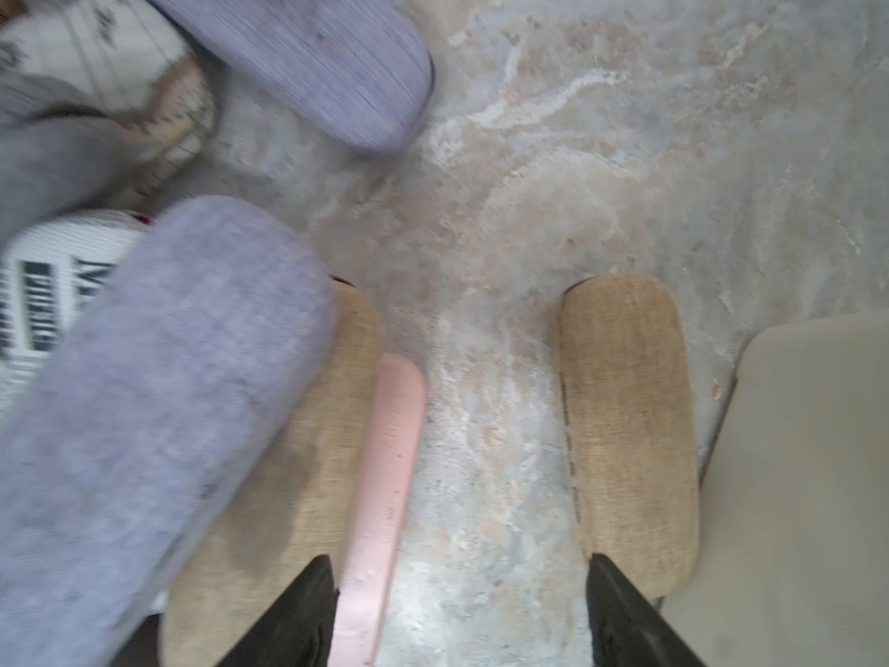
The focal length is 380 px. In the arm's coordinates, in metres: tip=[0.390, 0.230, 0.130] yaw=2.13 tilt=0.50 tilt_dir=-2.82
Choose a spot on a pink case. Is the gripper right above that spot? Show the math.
Pink case: pixel (384, 489)
Spot straight below the gripper: (431, 458)
Offset right in the picture: about -0.024 m
Offset up in the picture: about -0.006 m
Picture right, in the arm's axes = (cos(yaw), sin(yaw)) = (cos(2.13), sin(2.13)) = (-0.531, 0.848)
Picture up, in the arm's axes = (-sin(yaw), cos(yaw)) = (-0.848, -0.531)
Move = offset right * picture right + offset up * picture up = -0.024 * (-0.531, 0.848) + (-0.006) * (-0.848, -0.531) = (0.018, -0.017) m
New position = tip + move = (0.390, 0.230) + (0.018, -0.017) = (0.408, 0.213) m
Length of the move = sqrt(0.018^2 + (-0.017)^2) = 0.025 m
Lined up (within 0.02 m)? 0.025 >= 0.02, so no
